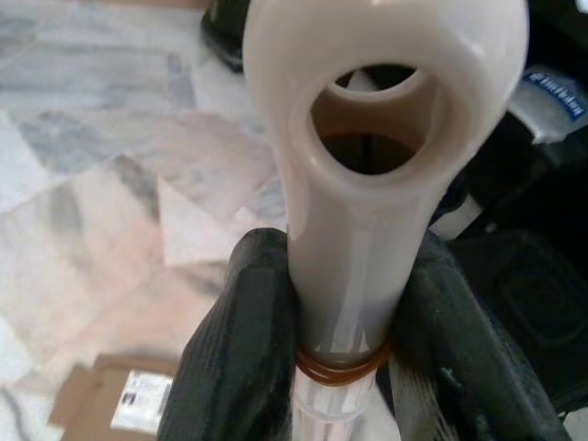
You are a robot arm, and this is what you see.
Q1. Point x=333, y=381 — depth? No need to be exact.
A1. Point x=333, y=381 sits about 0.09 meters away.

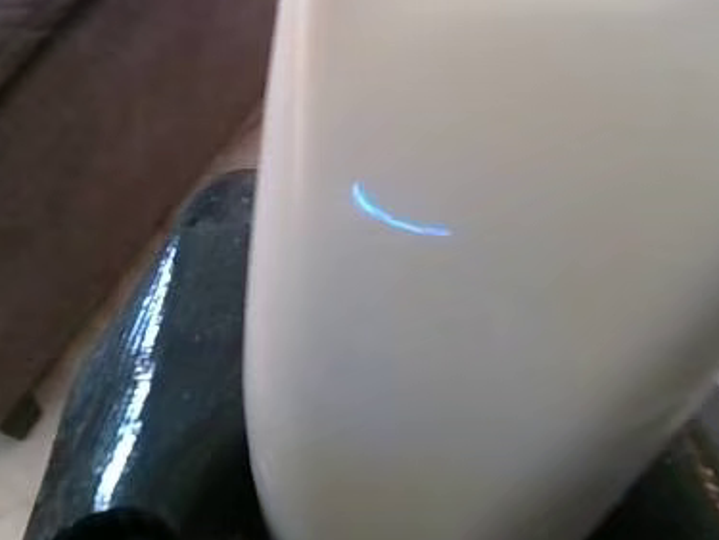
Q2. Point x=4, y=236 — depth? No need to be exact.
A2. Point x=4, y=236 sits about 0.85 meters away.

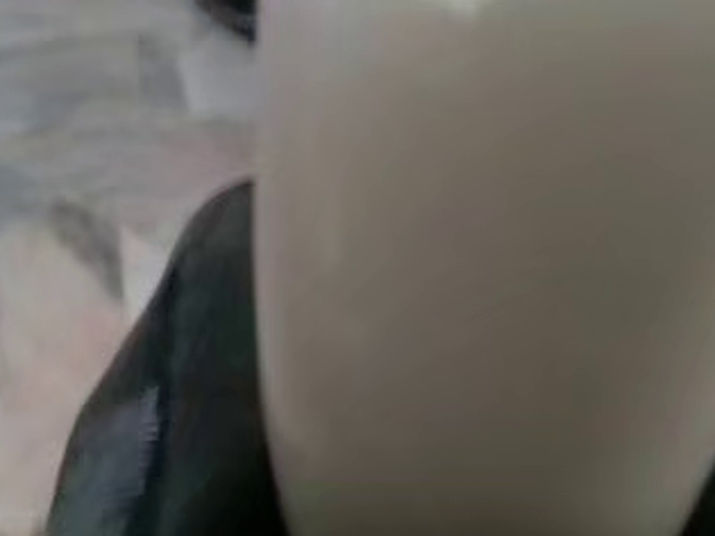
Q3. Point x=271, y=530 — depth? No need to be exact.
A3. Point x=271, y=530 sits about 0.06 meters away.

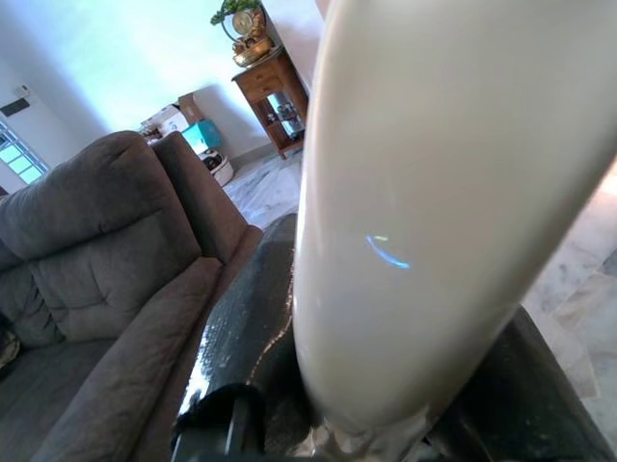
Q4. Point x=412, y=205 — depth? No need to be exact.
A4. Point x=412, y=205 sits about 0.06 meters away.

